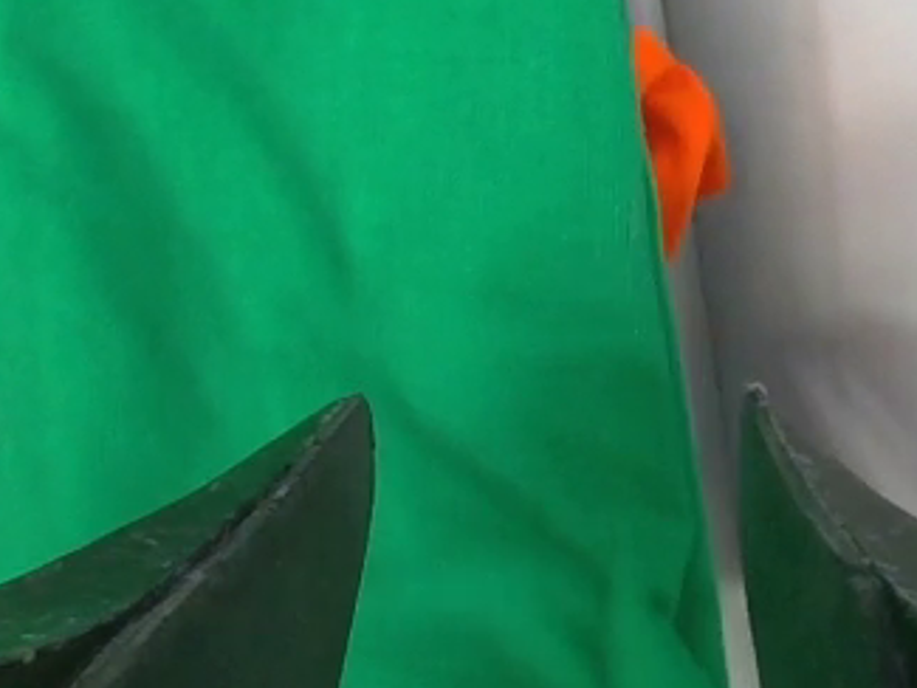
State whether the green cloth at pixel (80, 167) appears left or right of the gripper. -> left
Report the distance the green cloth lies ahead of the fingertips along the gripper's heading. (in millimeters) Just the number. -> 56
